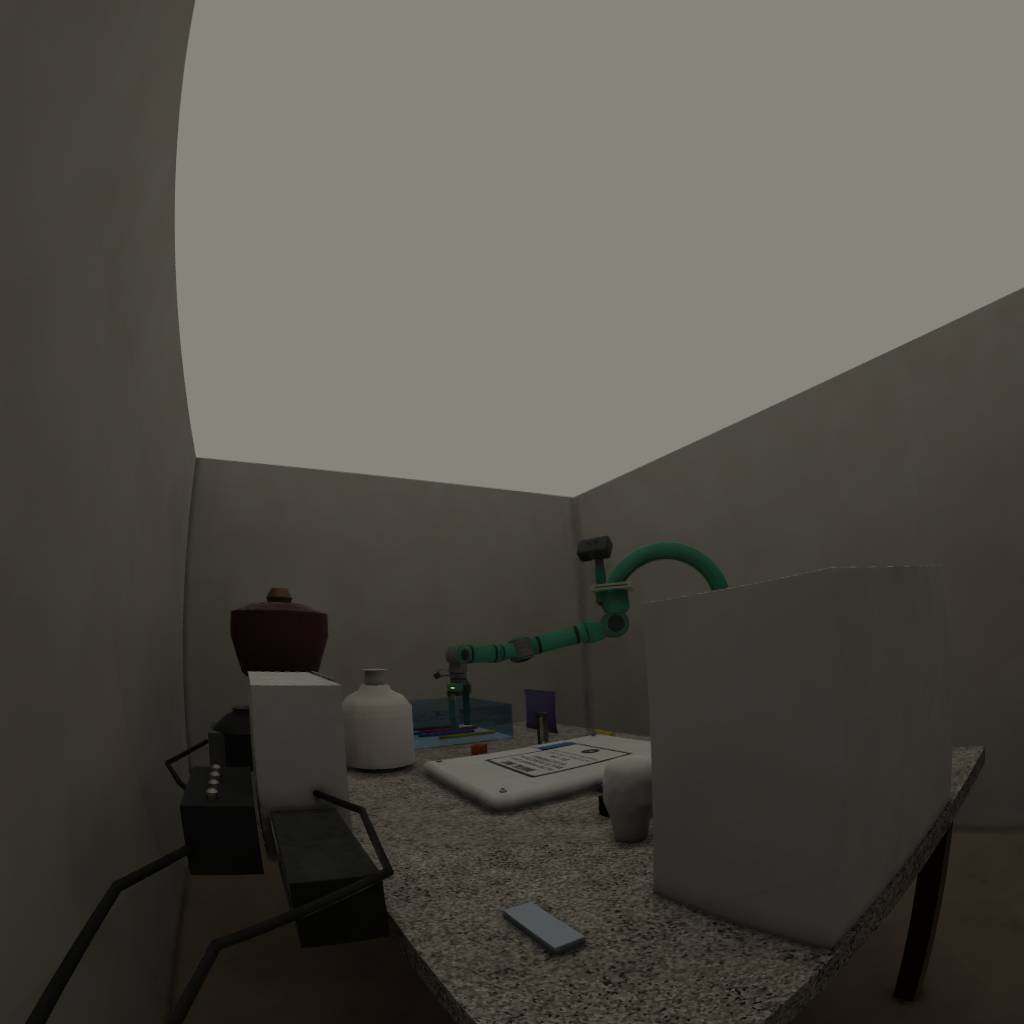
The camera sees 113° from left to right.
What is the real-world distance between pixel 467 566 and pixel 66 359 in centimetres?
325.6

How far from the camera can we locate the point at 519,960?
1.602 ft

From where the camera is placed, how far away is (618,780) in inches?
35.20

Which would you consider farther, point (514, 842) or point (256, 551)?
point (256, 551)

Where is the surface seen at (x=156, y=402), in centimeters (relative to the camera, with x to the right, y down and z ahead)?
(-127.9, -39.4, 153.0)

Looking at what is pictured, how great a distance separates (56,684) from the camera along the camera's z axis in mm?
673

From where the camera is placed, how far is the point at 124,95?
0.505 metres

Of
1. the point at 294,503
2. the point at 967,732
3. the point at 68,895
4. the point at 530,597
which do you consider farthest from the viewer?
the point at 530,597

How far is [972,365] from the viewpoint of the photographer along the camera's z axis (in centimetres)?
167.2

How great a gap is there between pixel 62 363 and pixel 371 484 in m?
2.954

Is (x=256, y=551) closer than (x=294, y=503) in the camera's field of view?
Yes

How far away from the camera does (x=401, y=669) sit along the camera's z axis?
3364mm

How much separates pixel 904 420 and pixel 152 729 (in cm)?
362.2

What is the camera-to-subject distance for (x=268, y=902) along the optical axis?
1.634m

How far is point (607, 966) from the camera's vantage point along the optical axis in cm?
45.7

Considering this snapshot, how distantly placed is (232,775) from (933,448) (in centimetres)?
291.9

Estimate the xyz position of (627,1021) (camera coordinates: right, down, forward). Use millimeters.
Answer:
(120, 530, 342)

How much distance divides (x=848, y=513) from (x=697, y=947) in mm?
2429

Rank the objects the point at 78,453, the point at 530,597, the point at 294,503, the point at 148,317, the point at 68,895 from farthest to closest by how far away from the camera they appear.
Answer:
the point at 530,597, the point at 294,503, the point at 148,317, the point at 78,453, the point at 68,895

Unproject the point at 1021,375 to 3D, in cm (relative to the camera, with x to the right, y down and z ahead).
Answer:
(227.1, -60.9, 144.8)

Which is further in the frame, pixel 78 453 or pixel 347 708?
pixel 347 708

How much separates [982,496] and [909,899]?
171.7cm

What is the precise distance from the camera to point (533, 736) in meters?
2.175
